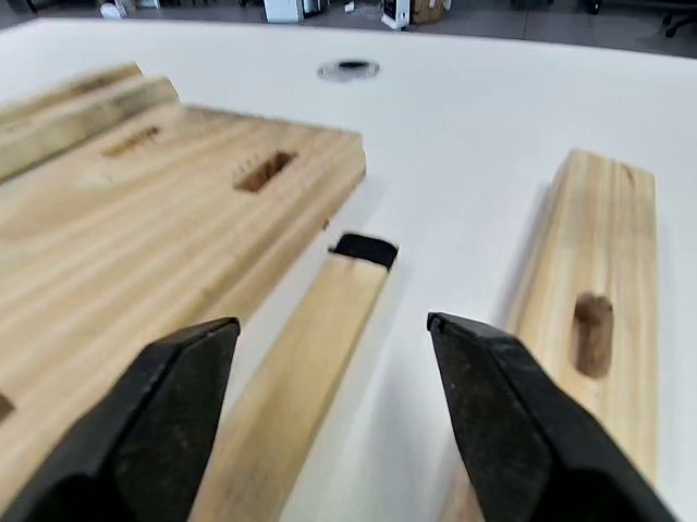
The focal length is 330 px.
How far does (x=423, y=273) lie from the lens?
0.553ft

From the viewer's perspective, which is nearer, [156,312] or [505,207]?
[156,312]

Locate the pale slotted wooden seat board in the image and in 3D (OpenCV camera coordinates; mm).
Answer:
(131, 207), at (-106, -41, 165)

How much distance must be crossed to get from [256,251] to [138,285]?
4.8cm

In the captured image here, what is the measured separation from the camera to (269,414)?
0.11 meters

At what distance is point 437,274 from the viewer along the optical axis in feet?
0.55

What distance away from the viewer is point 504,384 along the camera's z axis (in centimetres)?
6.2

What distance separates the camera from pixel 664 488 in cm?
10.7

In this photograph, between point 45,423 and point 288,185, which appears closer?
point 45,423

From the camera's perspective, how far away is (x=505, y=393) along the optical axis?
6.1cm

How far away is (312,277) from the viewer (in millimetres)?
172

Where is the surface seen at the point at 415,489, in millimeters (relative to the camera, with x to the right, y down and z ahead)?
(23, 66, 108)

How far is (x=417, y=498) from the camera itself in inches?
4.17

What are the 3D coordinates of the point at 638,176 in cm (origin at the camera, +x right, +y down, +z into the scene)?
(16.1, -6.1, 17.9)

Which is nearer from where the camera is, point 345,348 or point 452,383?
point 452,383

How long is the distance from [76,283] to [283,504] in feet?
0.38

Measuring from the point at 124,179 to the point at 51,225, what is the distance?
0.04 meters

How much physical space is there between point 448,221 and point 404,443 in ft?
0.42
